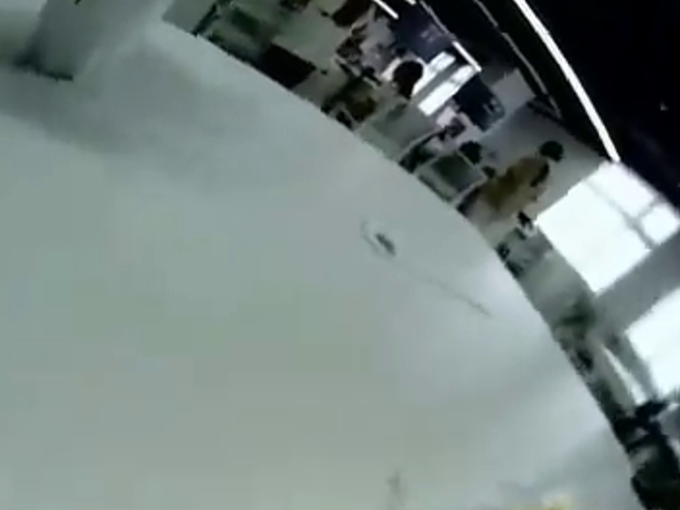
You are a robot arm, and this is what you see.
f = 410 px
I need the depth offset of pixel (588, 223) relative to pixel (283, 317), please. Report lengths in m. 4.454
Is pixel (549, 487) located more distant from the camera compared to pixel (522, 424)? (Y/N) N
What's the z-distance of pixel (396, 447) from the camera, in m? 0.255
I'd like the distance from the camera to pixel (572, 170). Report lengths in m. 5.176
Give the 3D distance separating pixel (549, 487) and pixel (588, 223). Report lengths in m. 5.387
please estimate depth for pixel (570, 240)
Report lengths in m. 4.818
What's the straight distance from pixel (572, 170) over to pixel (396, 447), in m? 6.067
